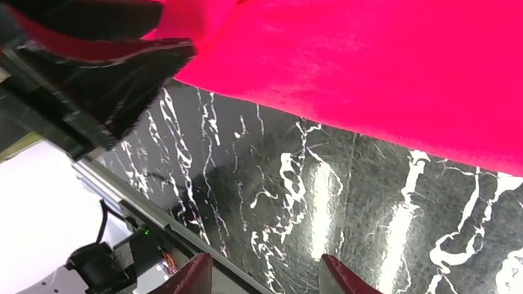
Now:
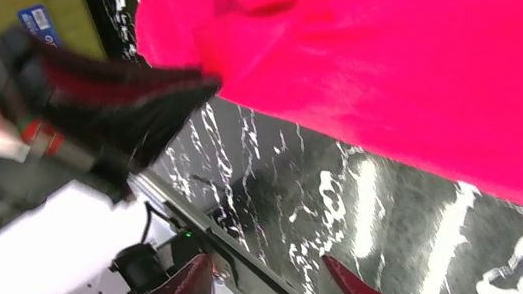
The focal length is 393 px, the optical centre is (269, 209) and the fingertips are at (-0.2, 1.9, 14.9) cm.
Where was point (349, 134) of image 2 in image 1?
[309, 110]
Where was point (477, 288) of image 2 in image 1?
[430, 255]
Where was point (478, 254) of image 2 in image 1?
[429, 220]
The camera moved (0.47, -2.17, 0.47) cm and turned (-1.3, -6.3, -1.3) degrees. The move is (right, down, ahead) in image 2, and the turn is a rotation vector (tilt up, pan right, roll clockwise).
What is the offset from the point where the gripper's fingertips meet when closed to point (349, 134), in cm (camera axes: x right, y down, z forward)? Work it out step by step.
Match in image 1: (309, 110)
Lens distortion: small
With the camera's turn undone = (309, 110) rotated by (1.3, 6.3, 1.3) degrees = (356, 100)
Disparity in y = 100 − 134 = -34 px
Pixels from centre = 100 − 209 = -109 px
Depth = (focal length × move down − pixels from centre × move ahead) / disparity = (393 × (-2.17) − (-109) × 0.47) / (-34) = (-852.81 − (-51.23)) / (-34) = -801.58 / (-34) = 23.6 cm
Right of the camera = (x − centre x) × depth / focal length = (349 − 269) × 23.6 / 393 = 4.8 cm
Down from the camera = (y − centre y) × depth / focal length = (134 − 209) × 23.6 / 393 = -4.5 cm
From the fingertips = (right, down, depth) − fingertips = (4.8, -4.5, 23.6) − (-0.2, 1.9, 14.9) = (5.0, -6.4, 8.7) cm
Would closing now pinch that exact spot? no
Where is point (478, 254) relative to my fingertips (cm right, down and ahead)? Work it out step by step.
Match in image 1: (429, 220)
Lens distortion: small
With the camera's turn undone = (429, 220) rotated by (1.3, 6.3, 1.3) degrees = (482, 216)
Disparity in y = 216 − 254 = -38 px
Pixels from centre = 216 − 209 = 7 px
Depth = (focal length × move down − pixels from centre × move ahead) / disparity = (393 × (-2.17) − 7 × 0.47) / (-38) = (-852.81 − 3.29) / (-38) = -856.1 / (-38) = 22.5 cm
Right of the camera = (x − centre x) × depth / focal length = (478 − 269) × 22.5 / 393 = 12.0 cm
Down from the camera = (y − centre y) × depth / focal length = (254 − 209) × 22.5 / 393 = 2.6 cm
From the fingertips = (right, down, depth) − fingertips = (12.0, 2.6, 22.5) − (-0.2, 1.9, 14.9) = (12.2, 0.7, 7.6) cm
Would closing now pinch that exact spot? no
